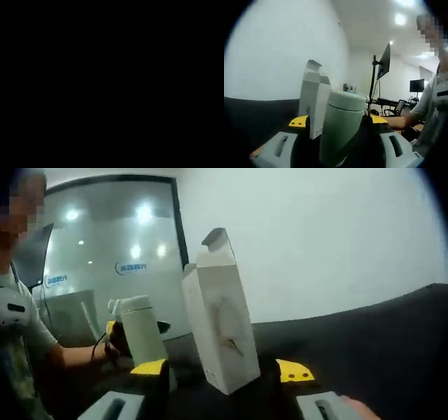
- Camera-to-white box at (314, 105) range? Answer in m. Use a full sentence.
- Seen from the camera, the white box at (314, 105) lies at a depth of 0.178 meters.
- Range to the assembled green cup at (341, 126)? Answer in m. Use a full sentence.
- From the viewpoint of this photo, the assembled green cup at (341, 126) is 0.078 meters away.
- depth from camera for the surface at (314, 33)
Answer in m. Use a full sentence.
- In this image, the depth of the surface at (314, 33) is roughly 0.680 meters.
